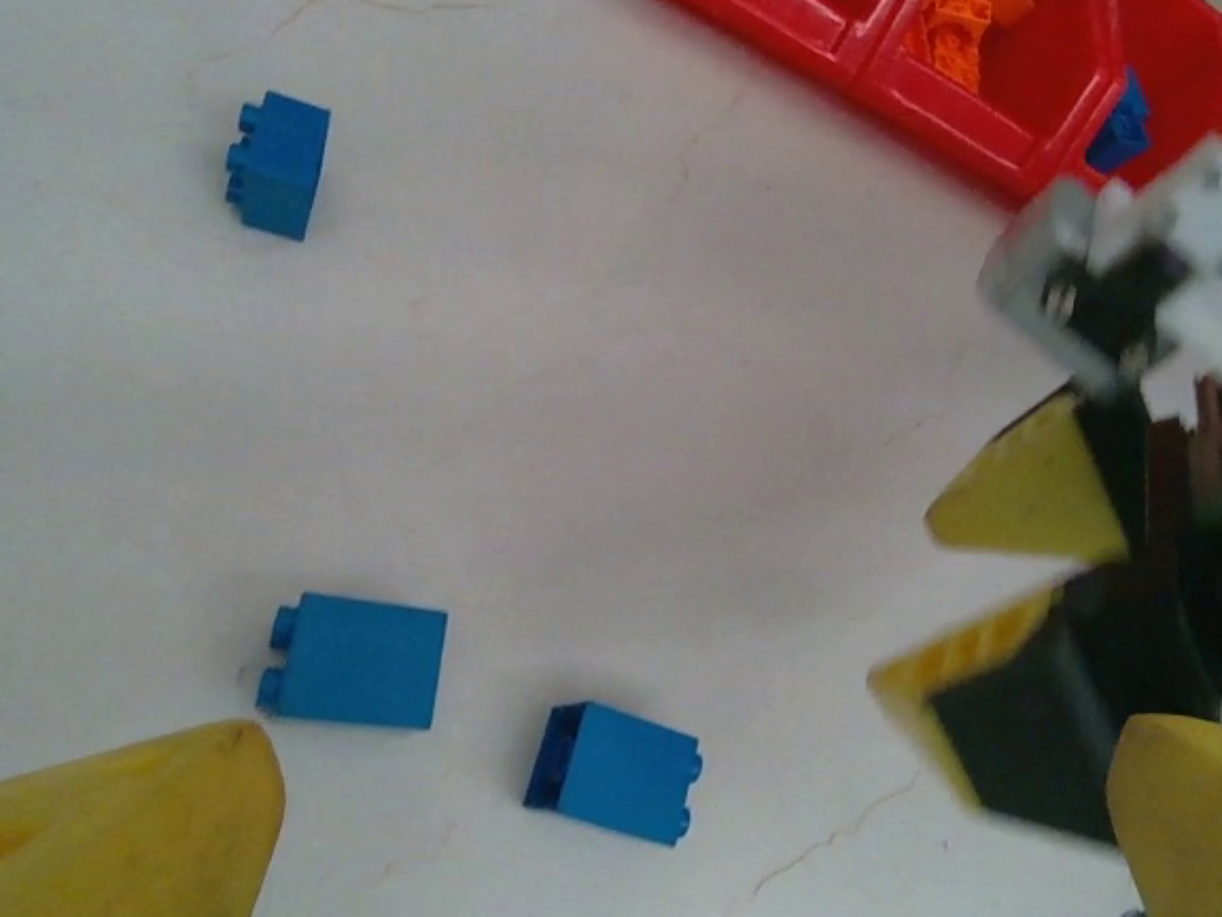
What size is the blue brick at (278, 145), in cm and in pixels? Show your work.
True span ~ 4.2 cm
Edge pixels: (256, 228), (292, 97)
Span in the image = sqrt((292 - 256)**2 + (228 - 97)**2) = 136 px
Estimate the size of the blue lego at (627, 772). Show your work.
True span ~ 4.6 cm
Edge pixels: (542, 749), (687, 789)
Span in the image = sqrt((687 - 542)**2 + (789 - 749)**2) = 150 px
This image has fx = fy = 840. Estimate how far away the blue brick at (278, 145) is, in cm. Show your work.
Depth = focal length * true span / span in the image = 840 * 4.2 / 136 = 25.9 cm
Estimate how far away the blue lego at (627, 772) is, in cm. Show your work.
Depth = focal length * true span / span in the image = 840 * 4.6 / 150 = 25.8 cm
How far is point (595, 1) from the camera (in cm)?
37.7
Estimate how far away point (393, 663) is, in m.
0.220
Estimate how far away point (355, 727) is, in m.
0.238
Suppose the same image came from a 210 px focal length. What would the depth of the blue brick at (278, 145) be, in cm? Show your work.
Depth = focal length * true span / span in the image = 210 * 4.2 / 136 = 6.5 cm
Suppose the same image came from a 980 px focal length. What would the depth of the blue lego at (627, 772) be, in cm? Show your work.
Depth = focal length * true span / span in the image = 980 * 4.6 / 150 = 30.1 cm
